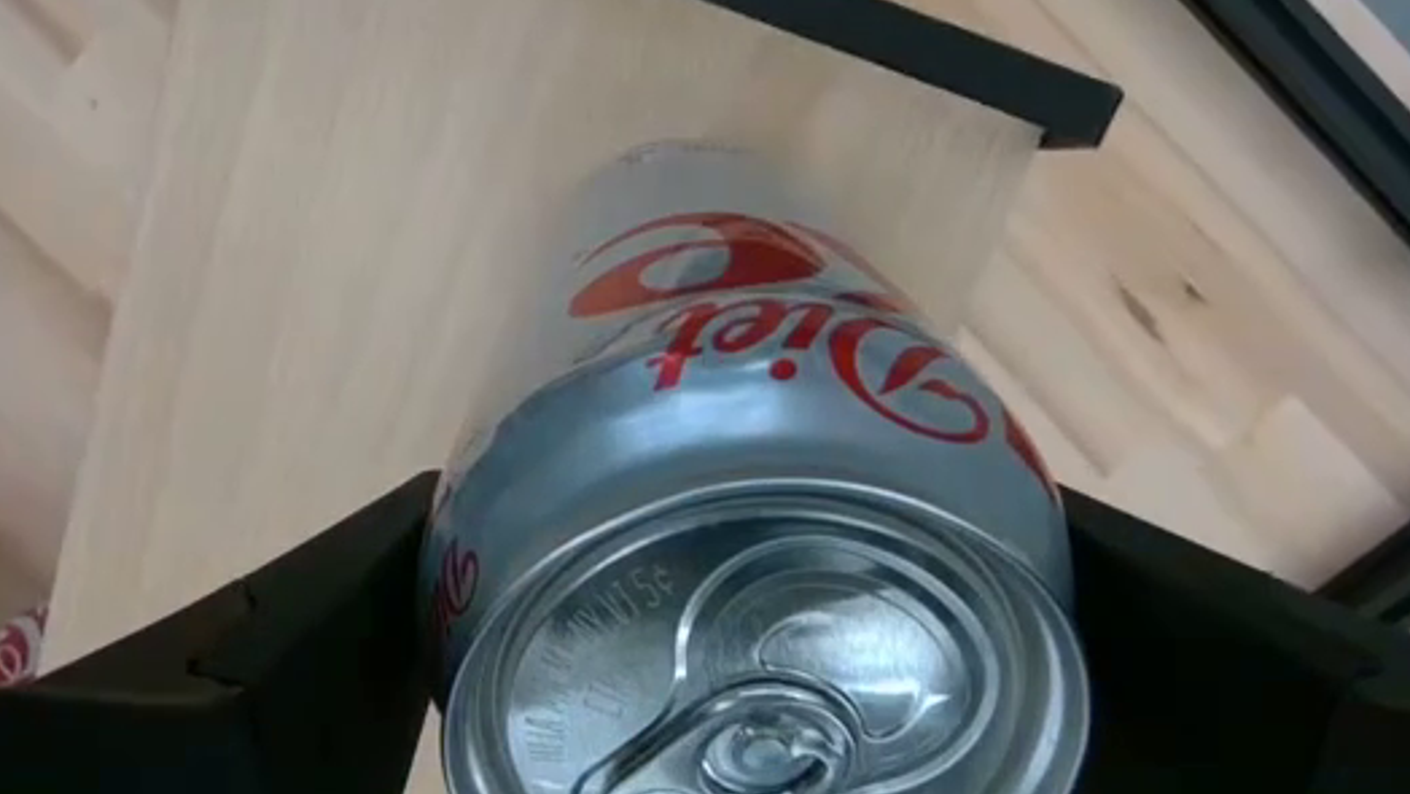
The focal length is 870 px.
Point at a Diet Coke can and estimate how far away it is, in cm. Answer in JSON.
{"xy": [757, 590], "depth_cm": 7.6}
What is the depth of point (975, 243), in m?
0.193
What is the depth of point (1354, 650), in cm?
6.2
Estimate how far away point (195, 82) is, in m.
0.206
